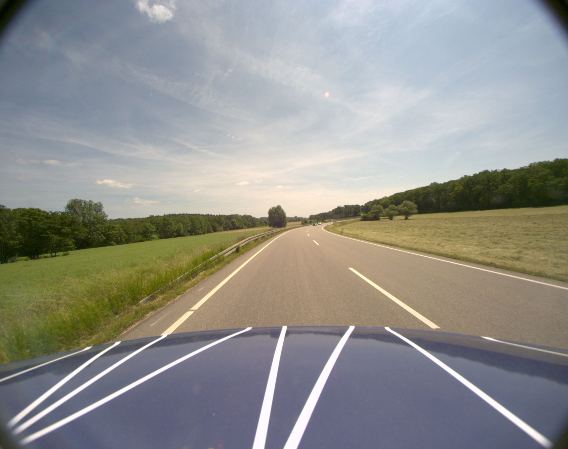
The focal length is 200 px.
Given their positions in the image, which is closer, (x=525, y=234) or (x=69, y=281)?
(x=69, y=281)

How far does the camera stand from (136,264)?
14.0m

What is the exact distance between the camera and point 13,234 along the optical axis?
1623 inches

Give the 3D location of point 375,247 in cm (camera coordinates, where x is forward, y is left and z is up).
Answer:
(1304, -589, -137)

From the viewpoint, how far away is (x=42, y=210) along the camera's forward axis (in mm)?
46585

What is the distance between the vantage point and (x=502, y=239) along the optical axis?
809 inches

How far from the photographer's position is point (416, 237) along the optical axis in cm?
2514

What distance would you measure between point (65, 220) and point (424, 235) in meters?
75.7

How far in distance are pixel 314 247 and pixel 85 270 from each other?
15.7m

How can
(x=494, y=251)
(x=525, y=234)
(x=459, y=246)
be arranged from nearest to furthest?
1. (x=494, y=251)
2. (x=459, y=246)
3. (x=525, y=234)

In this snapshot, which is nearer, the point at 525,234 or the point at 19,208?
the point at 525,234

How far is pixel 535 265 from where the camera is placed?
10092 mm

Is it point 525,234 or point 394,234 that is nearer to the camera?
point 525,234

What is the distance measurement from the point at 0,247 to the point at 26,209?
889 cm

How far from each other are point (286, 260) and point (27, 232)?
214 ft

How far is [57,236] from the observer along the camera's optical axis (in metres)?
46.1

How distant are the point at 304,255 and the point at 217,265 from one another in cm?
464

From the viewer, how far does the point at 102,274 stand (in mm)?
11176

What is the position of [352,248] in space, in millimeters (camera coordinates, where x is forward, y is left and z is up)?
(13187, -4450, -1433)

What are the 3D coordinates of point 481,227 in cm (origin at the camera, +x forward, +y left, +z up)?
(3430, -3383, -17)

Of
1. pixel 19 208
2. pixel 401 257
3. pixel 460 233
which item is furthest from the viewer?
pixel 19 208

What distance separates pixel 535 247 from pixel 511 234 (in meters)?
13.4

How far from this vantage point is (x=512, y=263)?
10953mm
